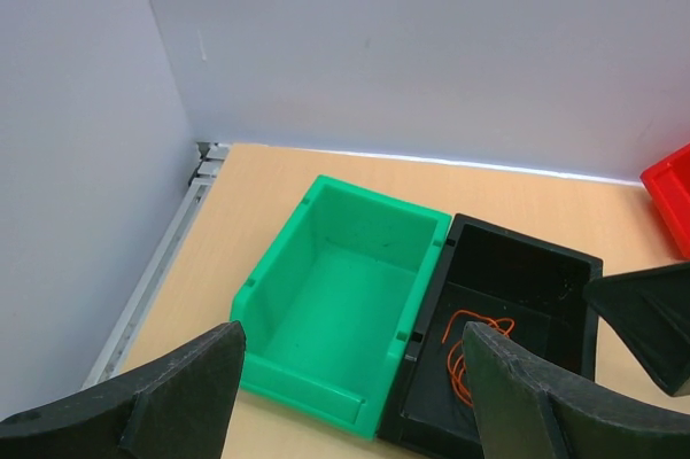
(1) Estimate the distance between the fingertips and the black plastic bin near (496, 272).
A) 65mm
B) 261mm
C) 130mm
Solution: B) 261mm
